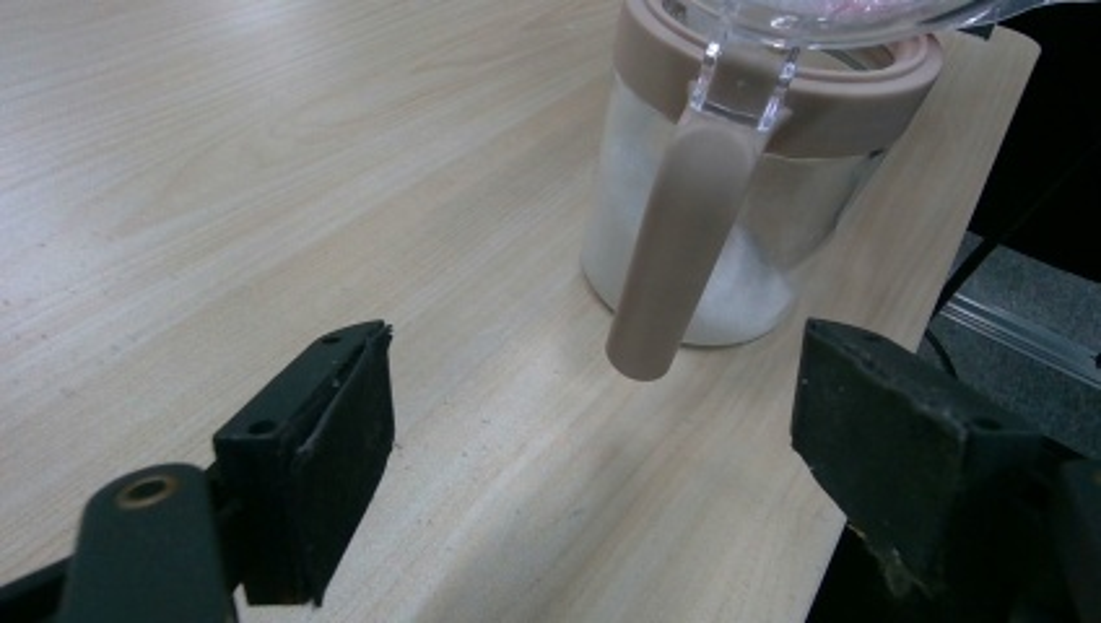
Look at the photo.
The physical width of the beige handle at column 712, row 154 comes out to 1.7 cm.
